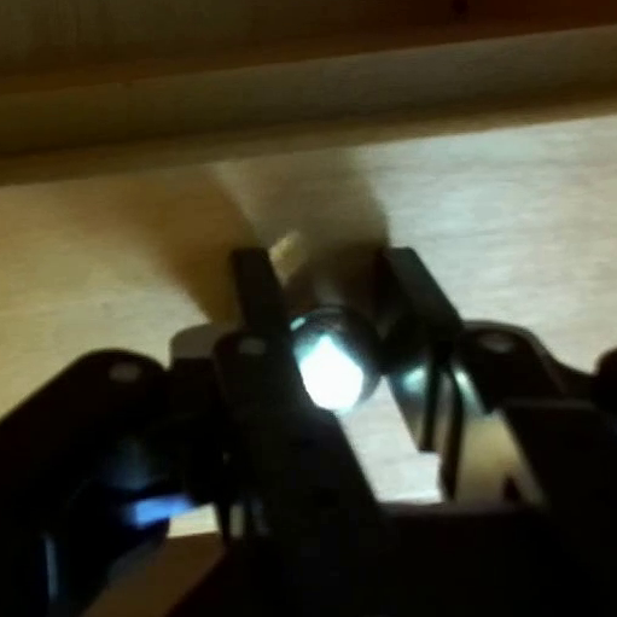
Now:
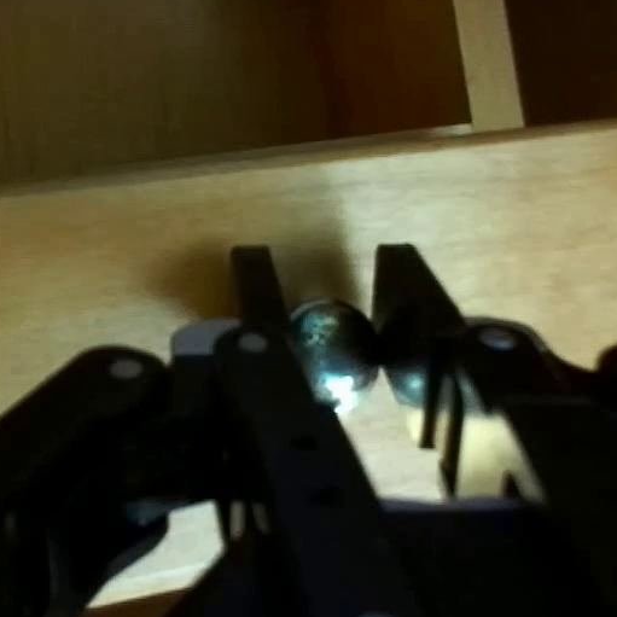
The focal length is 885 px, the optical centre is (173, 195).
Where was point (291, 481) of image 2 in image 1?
on the gripper
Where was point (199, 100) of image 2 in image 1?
out of view
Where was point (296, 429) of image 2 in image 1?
on the gripper
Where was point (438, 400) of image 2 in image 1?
on the gripper
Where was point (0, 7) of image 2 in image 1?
out of view
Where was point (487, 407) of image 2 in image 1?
on the gripper
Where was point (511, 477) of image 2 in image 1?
on the gripper
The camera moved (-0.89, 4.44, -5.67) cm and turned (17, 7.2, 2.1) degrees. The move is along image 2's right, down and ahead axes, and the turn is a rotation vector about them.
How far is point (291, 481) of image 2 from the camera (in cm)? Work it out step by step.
Match in image 1: it moves with the camera, so can't triangulate
Depth: about 9.0 cm
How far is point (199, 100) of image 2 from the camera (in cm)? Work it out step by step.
Match in image 1: out of view, so can't triangulate
Depth: about 42.1 cm
